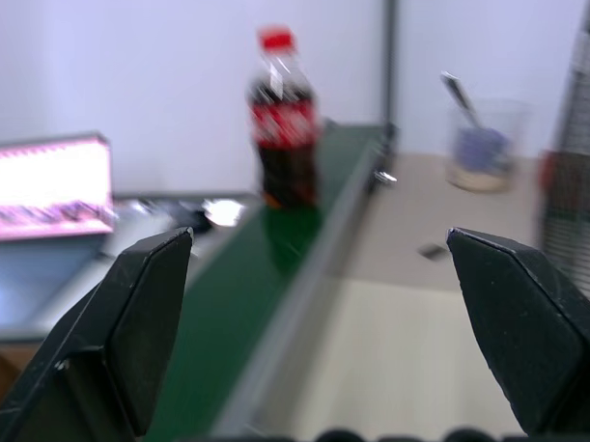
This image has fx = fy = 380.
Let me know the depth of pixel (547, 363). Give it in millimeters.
about 66 millimeters
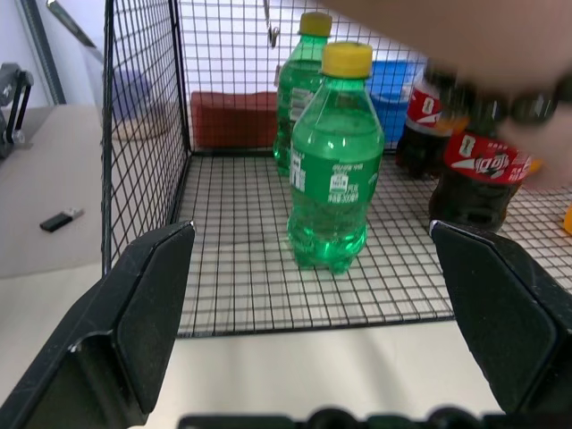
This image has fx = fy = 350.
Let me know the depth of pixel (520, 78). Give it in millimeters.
about 156 millimeters
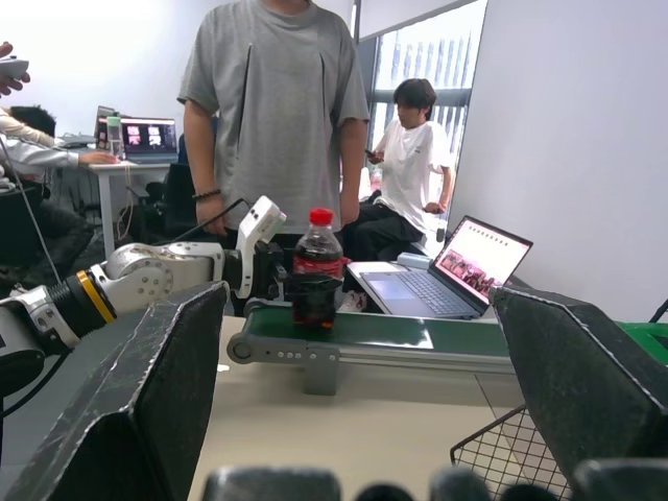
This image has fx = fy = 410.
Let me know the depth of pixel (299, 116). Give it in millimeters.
about 993 millimeters
